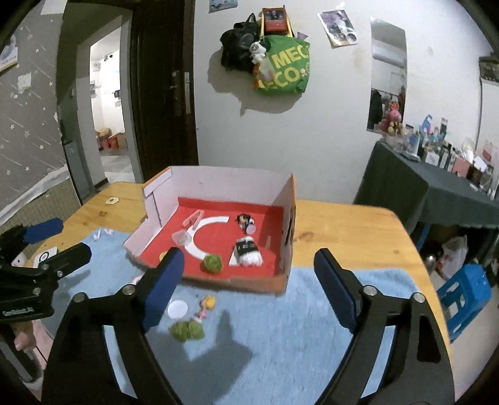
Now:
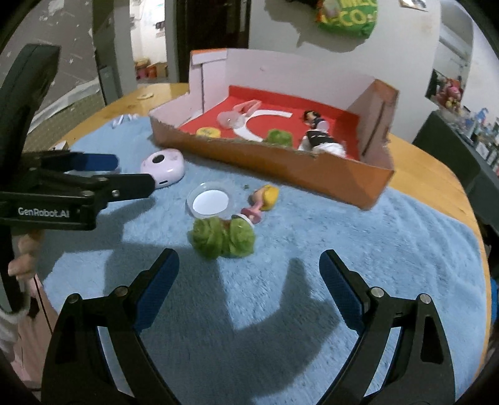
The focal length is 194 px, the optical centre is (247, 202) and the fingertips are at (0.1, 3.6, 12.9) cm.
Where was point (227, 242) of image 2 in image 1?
[189, 333]
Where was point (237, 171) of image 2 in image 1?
[190, 284]
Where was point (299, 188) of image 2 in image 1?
[231, 290]
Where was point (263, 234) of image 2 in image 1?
[210, 324]
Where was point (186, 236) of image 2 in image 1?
[167, 330]
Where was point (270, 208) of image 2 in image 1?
[212, 309]
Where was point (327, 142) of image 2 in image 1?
[250, 251]
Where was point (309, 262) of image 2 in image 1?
[238, 339]
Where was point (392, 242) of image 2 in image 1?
[301, 314]
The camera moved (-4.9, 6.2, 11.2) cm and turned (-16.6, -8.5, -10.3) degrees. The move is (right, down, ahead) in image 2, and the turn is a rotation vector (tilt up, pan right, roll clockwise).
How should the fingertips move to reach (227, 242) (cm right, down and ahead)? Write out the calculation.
Same point in image 1: (189, 333)
Lens distortion: too large to triangulate
Depth ≈ 12.1 cm
Right of the camera = (x - centre x) * depth / focal length = (227 - 247) * 12.1 / 194 = -1.2 cm
Down from the camera = (y - centre y) * depth / focal length = (242 - 202) * 12.1 / 194 = 2.5 cm
Offset = (right, down, depth) - fingertips = (-1.2, 2.5, 12.1) - (0.1, 3.6, 12.9) = (-1.3, -1.1, -0.8) cm
Between the fingers? maybe
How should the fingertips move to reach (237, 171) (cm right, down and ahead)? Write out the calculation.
Same point in image 1: (190, 284)
Lens distortion: too large to triangulate
Depth ≈ 19.6 cm
Right of the camera = (x - centre x) * depth / focal length = (237 - 247) * 19.6 / 194 = -1.0 cm
Down from the camera = (y - centre y) * depth / focal length = (171 - 202) * 19.6 / 194 = -3.1 cm
Offset = (right, down, depth) - fingertips = (-1.0, -3.1, 19.6) - (0.1, 3.6, 12.9) = (-1.1, -6.7, 6.7) cm
Between the fingers? no
